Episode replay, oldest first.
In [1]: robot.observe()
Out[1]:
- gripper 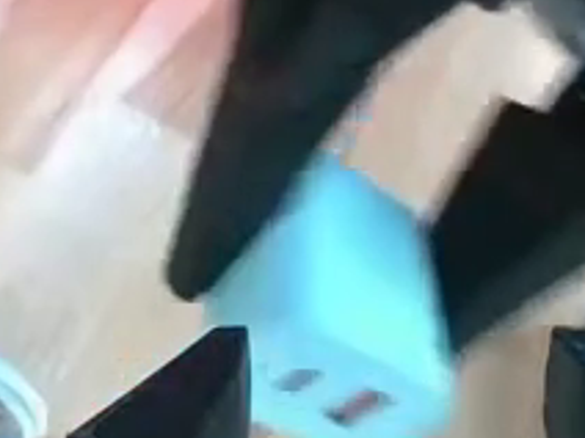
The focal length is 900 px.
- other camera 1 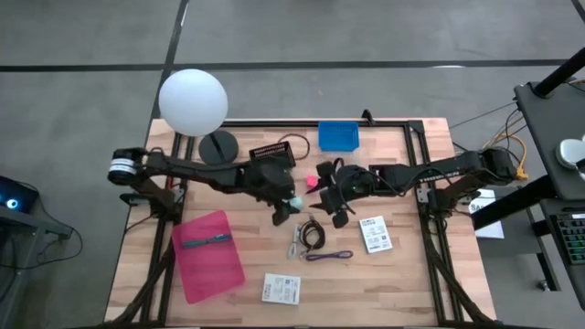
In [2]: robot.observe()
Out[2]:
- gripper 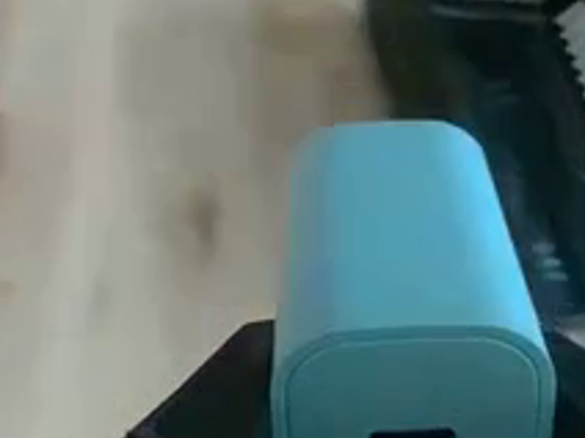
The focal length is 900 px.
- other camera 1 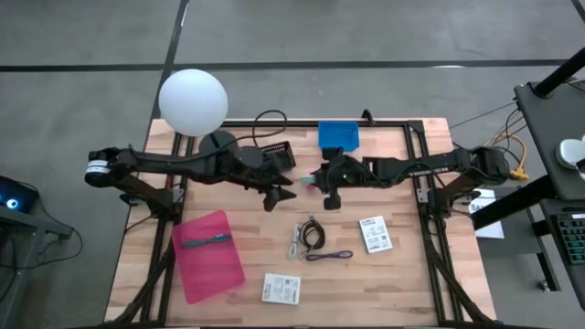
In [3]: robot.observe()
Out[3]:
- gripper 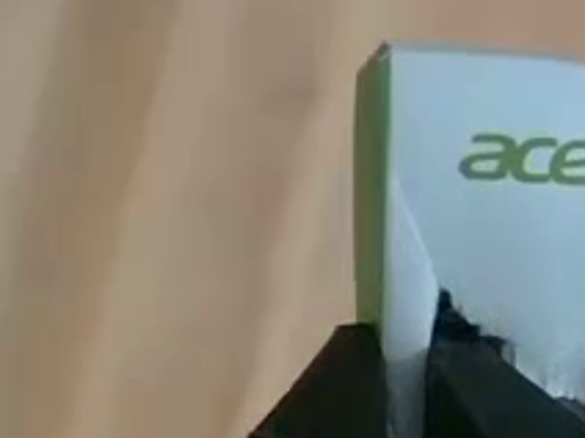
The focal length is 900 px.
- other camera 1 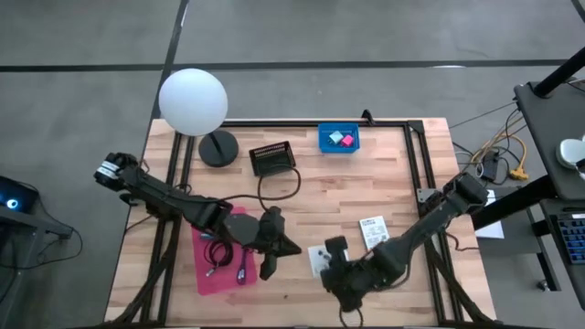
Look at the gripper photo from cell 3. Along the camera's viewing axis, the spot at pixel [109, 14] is 0.254 m out.
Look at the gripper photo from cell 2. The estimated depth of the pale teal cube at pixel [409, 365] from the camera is 0.080 m.
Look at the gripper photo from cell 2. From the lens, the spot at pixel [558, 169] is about 0.332 m away.
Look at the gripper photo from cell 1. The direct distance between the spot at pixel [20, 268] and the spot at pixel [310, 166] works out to 0.166 m.
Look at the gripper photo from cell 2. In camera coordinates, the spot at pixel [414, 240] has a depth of 0.090 m.
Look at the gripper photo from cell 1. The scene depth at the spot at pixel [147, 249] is 0.315 m.
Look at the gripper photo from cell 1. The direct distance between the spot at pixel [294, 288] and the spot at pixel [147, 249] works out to 0.171 m.
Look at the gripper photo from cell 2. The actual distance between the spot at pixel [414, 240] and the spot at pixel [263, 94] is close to 0.214 m.
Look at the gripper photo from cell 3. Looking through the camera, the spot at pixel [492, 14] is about 0.271 m away.
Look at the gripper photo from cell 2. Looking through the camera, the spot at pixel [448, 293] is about 0.083 m away.
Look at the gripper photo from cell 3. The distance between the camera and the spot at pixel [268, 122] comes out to 0.255 m.
